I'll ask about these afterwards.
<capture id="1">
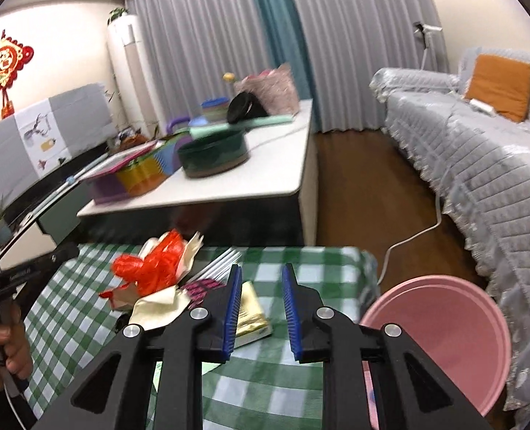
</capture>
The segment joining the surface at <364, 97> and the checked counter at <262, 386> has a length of 215 cm.
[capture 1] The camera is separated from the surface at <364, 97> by 168 cm.
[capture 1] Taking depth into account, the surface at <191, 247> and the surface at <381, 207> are 85 cm apart.
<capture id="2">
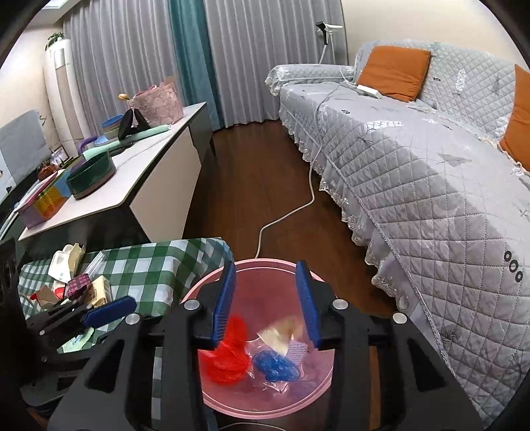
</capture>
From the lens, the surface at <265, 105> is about 186 cm away.
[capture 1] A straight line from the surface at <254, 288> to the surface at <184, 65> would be 232 cm long.
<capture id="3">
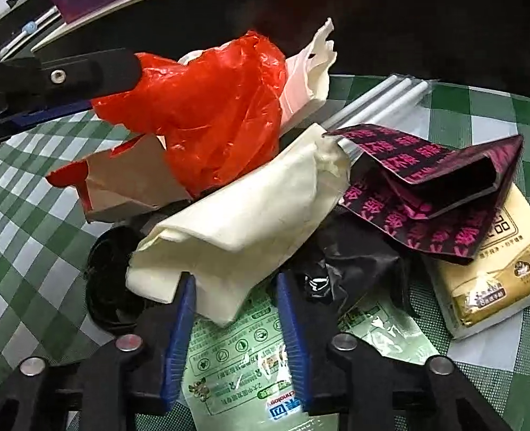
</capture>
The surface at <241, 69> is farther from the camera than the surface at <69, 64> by 3 cm.
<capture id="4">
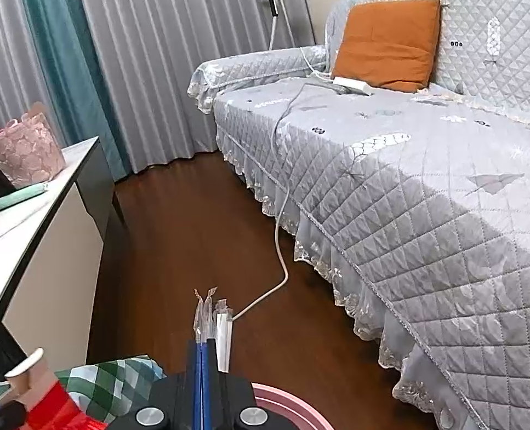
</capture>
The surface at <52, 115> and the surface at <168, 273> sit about 142 cm from each other.
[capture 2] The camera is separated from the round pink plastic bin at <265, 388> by 34 cm.
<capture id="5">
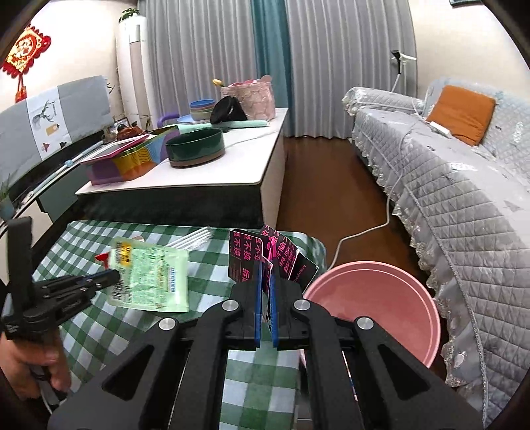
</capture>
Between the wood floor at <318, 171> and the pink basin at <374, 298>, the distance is 110 cm.
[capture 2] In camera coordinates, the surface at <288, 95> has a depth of 110 cm.
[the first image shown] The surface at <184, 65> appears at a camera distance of 177 cm.
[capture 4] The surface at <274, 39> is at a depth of 191 cm.
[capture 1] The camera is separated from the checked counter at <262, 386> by 18 cm.
